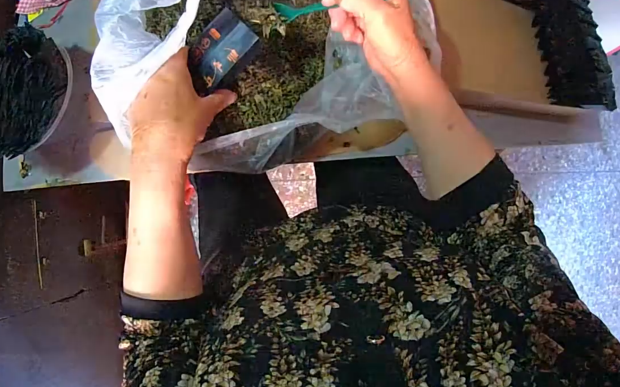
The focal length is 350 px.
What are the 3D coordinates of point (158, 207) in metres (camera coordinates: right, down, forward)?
(-0.125, 0.012, 0.270)

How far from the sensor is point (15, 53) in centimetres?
28.2

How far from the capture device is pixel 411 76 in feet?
0.93

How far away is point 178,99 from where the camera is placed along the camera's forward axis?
27.4 centimetres

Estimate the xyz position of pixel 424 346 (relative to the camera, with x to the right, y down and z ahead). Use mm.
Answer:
(75, 94, 194)

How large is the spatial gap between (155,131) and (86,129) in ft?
0.81

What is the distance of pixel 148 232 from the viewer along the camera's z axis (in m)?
0.27

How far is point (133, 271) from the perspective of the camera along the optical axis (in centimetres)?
27.9

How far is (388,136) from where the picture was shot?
0.45m

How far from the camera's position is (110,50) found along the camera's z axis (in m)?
0.25

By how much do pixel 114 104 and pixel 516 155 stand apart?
3.904ft

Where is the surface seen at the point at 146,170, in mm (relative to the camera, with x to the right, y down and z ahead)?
(-134, -19, 265)

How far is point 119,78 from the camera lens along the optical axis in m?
0.27

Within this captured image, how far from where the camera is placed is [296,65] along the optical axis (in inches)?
15.95
